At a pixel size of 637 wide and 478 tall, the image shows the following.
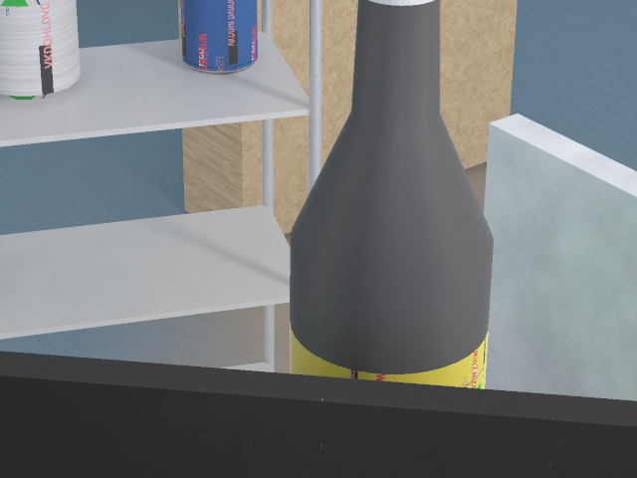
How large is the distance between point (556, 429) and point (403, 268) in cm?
14.0

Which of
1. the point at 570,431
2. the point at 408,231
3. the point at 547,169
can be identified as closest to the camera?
the point at 570,431

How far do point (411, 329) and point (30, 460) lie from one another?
16.4cm

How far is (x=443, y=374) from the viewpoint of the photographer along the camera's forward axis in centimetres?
65.3

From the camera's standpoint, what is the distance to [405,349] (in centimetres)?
64.2

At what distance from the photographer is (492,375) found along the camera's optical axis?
0.98 m

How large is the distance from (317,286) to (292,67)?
80.16 inches

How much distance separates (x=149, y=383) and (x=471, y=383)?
0.19 m

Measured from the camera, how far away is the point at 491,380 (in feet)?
3.21

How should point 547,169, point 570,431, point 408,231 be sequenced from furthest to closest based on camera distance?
1. point 547,169
2. point 408,231
3. point 570,431

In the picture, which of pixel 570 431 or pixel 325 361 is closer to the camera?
pixel 570 431

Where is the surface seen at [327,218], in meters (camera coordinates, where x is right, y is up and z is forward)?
(0.003, 0.007, 0.638)

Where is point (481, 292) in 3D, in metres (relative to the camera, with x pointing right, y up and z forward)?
(0.060, -0.020, 0.651)

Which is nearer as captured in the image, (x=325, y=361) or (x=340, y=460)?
(x=340, y=460)

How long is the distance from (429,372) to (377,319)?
0.03m

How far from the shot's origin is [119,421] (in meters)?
0.52

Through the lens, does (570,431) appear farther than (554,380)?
No

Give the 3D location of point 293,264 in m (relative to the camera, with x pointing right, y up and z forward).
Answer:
(-0.009, -0.009, 0.658)

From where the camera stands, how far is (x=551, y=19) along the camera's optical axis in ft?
11.81

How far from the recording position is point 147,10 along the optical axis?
3.62m

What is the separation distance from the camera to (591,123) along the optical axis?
10.378 feet

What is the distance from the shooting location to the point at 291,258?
2.164 feet

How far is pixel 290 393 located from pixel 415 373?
145mm
